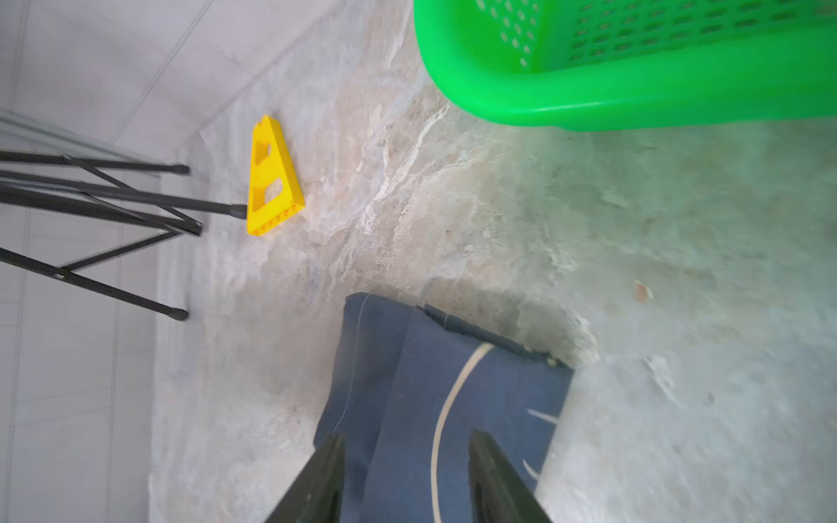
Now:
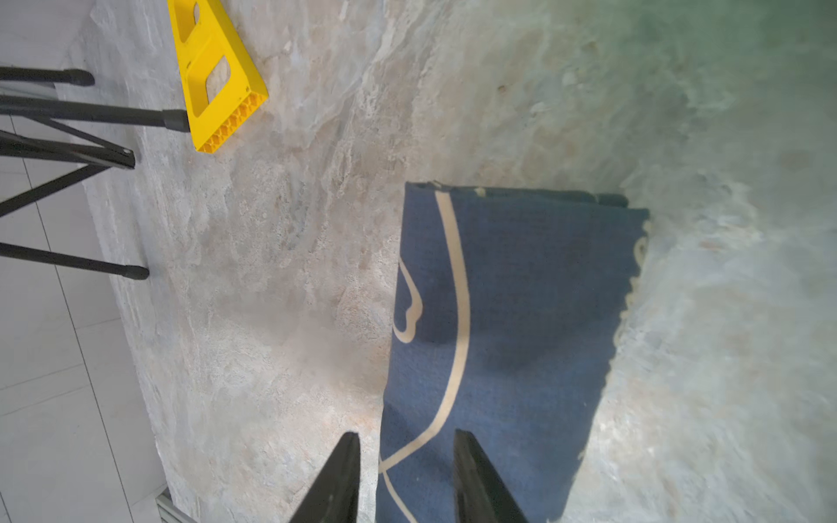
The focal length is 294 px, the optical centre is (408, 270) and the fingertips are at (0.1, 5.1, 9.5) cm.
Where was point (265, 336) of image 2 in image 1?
[267, 383]
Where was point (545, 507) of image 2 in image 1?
out of view
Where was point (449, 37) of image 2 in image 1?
[420, 195]
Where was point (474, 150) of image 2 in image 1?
[429, 267]
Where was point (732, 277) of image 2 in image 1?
[585, 384]
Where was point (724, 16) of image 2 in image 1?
[568, 216]
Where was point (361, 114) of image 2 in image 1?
[362, 230]
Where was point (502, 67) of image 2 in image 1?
[449, 219]
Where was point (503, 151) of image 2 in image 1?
[447, 272]
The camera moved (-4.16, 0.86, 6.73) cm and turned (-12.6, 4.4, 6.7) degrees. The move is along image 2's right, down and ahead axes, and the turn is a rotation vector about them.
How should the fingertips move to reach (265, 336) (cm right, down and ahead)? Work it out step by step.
In image 1: (267, 383)
Lens distortion: small
Corrected for the turn = (267, 383) rotated by (12.6, -4.4, -6.7) degrees = (259, 333)
Shift in x = 259 − 265 = -6 px, too small to triangulate
Depth by eye ≈ 31.5 cm
Right of the camera ≈ -15.4 cm
Down from the camera ≈ 6.6 cm
From the fingertips = (right, down, depth) − fingertips = (-15.4, 6.6, 31.5) − (0.1, 5.1, 9.5) = (-15.5, 1.5, 22.0) cm
Between the fingers? no
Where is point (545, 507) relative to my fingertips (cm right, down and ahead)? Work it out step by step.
In image 1: out of view, so can't triangulate
Depth by eye ≈ 18.0 cm
Right of the camera ≈ 8.4 cm
Down from the camera ≈ 13.5 cm
From the fingertips = (right, down, depth) − fingertips = (8.4, 13.5, 18.0) − (0.1, 5.1, 9.5) = (8.3, 8.4, 8.5) cm
Between the fingers? no
